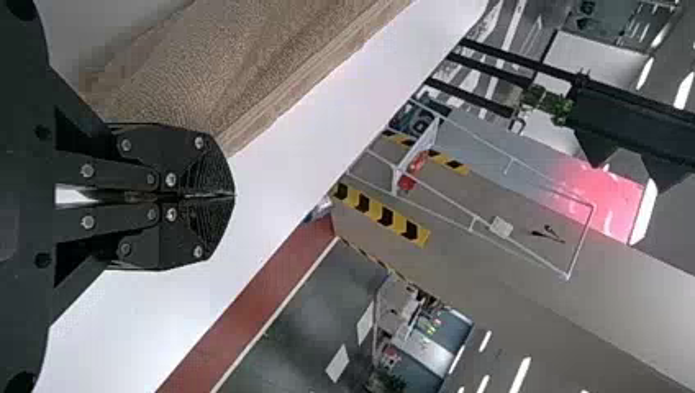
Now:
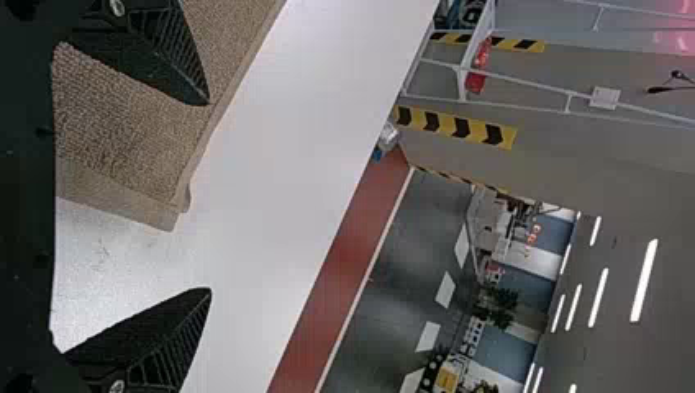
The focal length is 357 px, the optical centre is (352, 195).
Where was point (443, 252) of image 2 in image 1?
[345, 325]
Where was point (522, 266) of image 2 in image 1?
[417, 356]
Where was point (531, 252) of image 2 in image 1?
[428, 345]
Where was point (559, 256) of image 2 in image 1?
[452, 355]
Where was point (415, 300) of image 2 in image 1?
[305, 366]
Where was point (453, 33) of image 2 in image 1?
[401, 135]
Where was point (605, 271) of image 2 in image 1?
[486, 377]
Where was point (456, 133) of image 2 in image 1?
[381, 220]
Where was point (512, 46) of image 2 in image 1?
[443, 162]
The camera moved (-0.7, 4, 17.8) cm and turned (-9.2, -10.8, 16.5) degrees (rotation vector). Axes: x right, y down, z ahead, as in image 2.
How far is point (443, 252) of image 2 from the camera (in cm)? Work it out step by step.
Same point in image 1: (345, 325)
Lens distortion: small
Without the rotation = (345, 325) rotated by (9.2, 10.8, -16.5) degrees = (440, 253)
Parallax in x = 440 - 443 = -3 px, too small to triangulate
Depth by eye ≈ 559.7 cm
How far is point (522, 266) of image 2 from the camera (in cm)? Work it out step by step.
Same point in image 1: (417, 356)
Lens distortion: small
Without the rotation = (417, 356) rotated by (9.2, 10.8, -16.5) degrees = (520, 265)
Parallax in x = 520 - 522 = -2 px, too small to triangulate
Depth by eye ≈ 1258.5 cm
